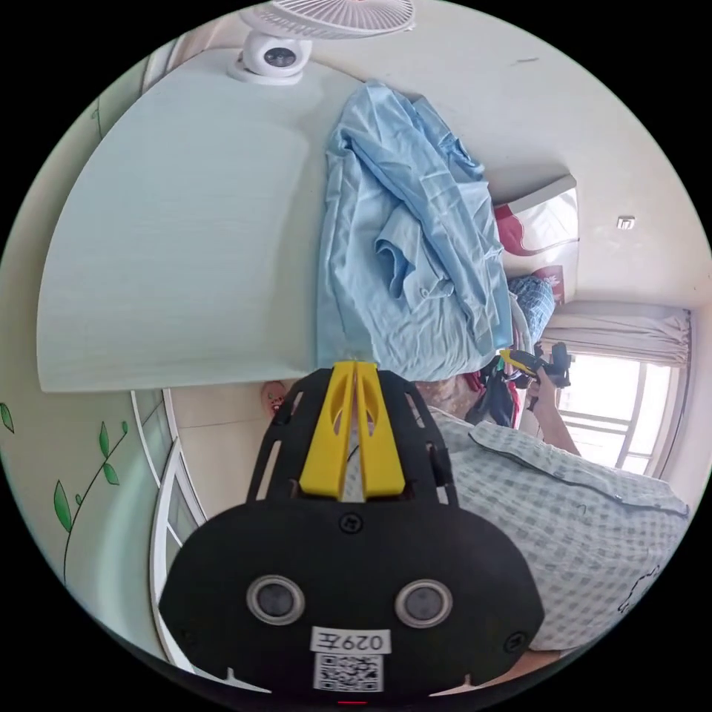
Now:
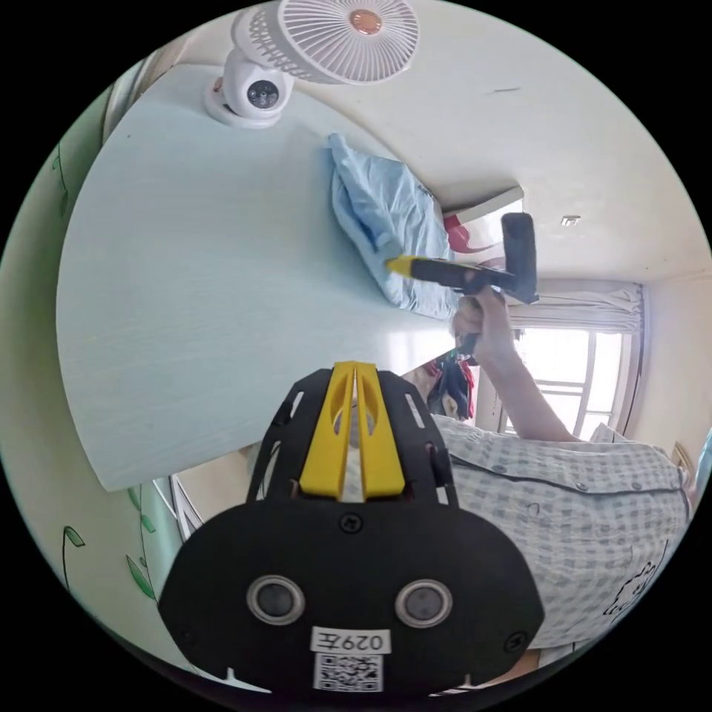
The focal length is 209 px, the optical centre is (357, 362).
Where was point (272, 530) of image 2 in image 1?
on the gripper
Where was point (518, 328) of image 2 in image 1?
[571, 354]
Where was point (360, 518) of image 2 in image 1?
on the gripper
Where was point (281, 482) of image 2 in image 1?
on the gripper
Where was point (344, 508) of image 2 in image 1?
on the gripper
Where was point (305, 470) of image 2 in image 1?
on the gripper
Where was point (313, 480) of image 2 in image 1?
on the gripper
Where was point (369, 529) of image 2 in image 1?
on the gripper
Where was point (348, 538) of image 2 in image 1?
on the gripper
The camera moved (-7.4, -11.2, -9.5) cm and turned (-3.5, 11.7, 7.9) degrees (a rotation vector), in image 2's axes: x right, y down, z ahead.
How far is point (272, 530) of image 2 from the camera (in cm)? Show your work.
In image 1: it moves with the camera, so can't triangulate
Estimated depth ≈ 4.2 cm
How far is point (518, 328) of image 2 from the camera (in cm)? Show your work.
In image 1: (571, 354)
Lens distortion: too large to triangulate
Estimated depth ≈ 212.5 cm
